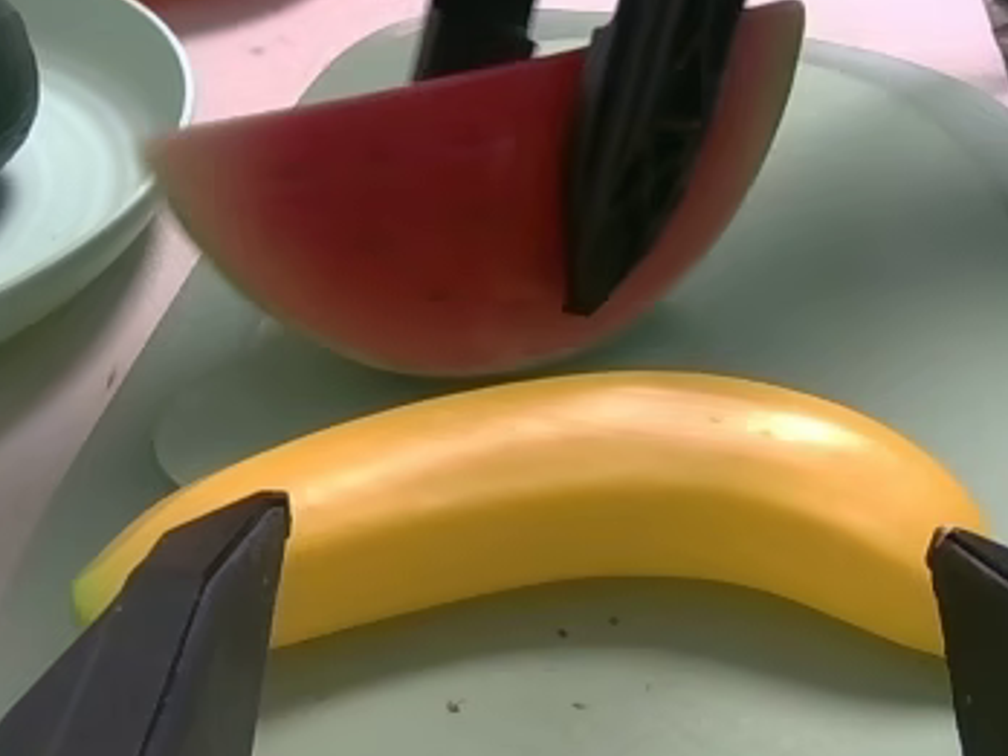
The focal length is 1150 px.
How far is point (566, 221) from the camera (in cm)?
22.1
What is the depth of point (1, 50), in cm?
25.7
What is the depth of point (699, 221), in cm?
23.7
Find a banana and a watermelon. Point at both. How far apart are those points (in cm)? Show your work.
Banana: pixel (615, 473), depth: about 19.0 cm
Watermelon: pixel (389, 224), depth: about 21.0 cm
Gap in the image plane: about 6.1 cm
Depth gap = 21.0 - 19.0 = 2.0 cm
Straight-line distance = sqrt(gap in the image plane^2 + depth gap^2) = sqrt(6.1^2 + 2.0^2) = 6.4 cm
